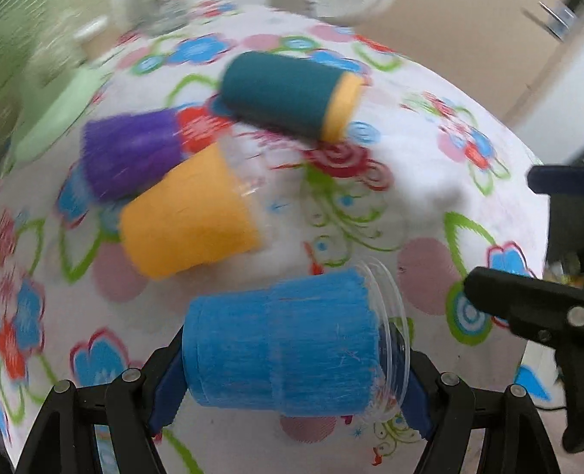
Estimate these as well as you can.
How far off is the flowered tablecloth at [415, 176] from whoever took this picture (centimeters)? A rough figure will do. Leave out the unit.
=> 21
How far off is the blue cup at [286, 347] from whoever took this picture (centimeters)? A rough figure will do. Leave out the unit.
=> 8
How far off is the spot at pixel [290, 455] from whoever took this picture (centimeters)? A rough figure will do. Leave out the unit.
=> 13
How far off is the spot at pixel [63, 262] from whoever took this picture (centimeters)? A rough figure will do. Leave out the unit.
=> 16
How far off is the spot at pixel [136, 123] from whoever took this picture (centimeters)? A rough figure will do. Leave out the unit.
=> 15
How far off is the spot at pixel [339, 152] from whoever took this picture (centimeters)? A rough figure will do. Leave out the unit.
=> 21
